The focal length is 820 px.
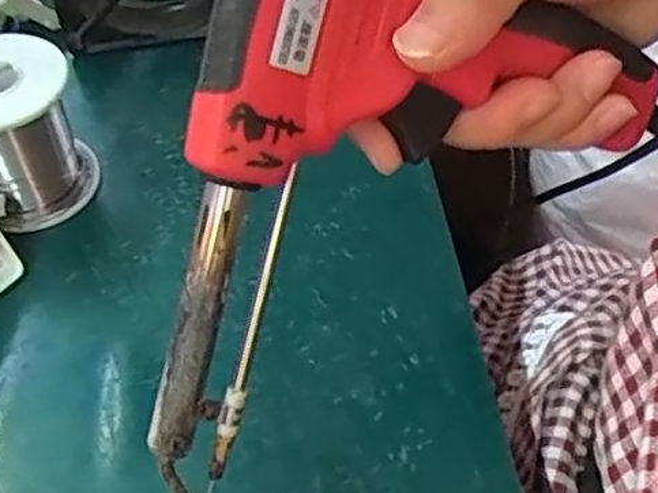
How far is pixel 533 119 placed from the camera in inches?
10.18

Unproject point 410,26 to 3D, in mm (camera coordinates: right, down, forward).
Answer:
(23, -62, 233)

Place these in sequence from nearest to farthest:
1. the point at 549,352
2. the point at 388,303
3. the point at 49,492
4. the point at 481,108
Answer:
the point at 481,108 → the point at 49,492 → the point at 388,303 → the point at 549,352

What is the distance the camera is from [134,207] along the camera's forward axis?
1.306 feet

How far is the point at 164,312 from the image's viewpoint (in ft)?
1.17

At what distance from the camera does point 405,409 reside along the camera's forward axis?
325 millimetres

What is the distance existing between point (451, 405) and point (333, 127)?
138mm

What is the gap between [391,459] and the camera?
310 mm

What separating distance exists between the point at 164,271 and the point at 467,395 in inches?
5.70

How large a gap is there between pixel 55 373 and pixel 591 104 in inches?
9.03

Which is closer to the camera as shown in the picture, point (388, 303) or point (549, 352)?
point (388, 303)

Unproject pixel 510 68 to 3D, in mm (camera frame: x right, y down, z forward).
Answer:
(56, -55, 257)

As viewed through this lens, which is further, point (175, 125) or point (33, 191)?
point (175, 125)

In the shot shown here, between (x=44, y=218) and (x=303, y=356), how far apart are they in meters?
0.15

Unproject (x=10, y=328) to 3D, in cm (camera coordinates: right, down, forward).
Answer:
(-13.8, 3.6, 35.0)

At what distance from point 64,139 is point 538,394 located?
9.98 inches

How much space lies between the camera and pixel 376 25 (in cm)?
23.5

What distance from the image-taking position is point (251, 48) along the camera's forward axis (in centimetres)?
22.0

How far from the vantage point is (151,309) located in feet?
1.17

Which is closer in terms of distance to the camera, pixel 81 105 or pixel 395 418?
pixel 395 418

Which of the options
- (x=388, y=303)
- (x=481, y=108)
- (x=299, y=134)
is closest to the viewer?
(x=299, y=134)

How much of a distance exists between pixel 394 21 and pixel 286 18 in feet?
0.11

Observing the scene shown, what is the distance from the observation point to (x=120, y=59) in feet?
1.55
